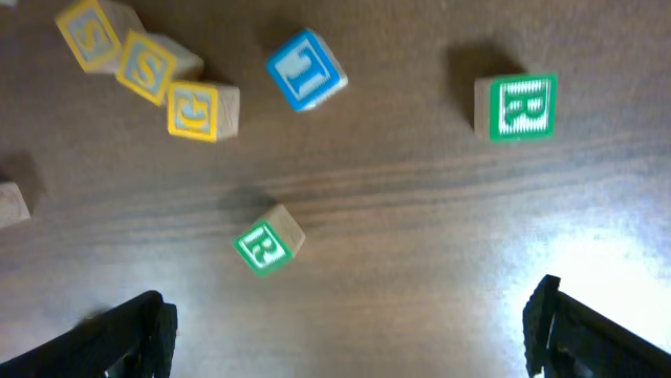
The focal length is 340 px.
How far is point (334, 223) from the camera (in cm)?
23.1
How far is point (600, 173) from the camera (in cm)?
19.5
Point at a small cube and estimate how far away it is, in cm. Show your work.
Pixel: (157, 62)
Edge pixels: (139, 94), (172, 41)
Size in the image = √((172 − 139)² + (94 − 41)²) = 62 px
True size ≈ 3.7 cm
Depth = focal length × true size / size in the image = 340 × 3.7 / 62 = 20.3 cm
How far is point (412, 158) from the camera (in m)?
0.210
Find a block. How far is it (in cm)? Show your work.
Pixel: (308, 75)
Edge pixels: (287, 43), (324, 99)
Size in the image = √((324 − 287)² + (99 − 43)²) = 67 px
True size ≈ 3.4 cm
Depth = focal length × true size / size in the image = 340 × 3.4 / 67 = 17.3 cm
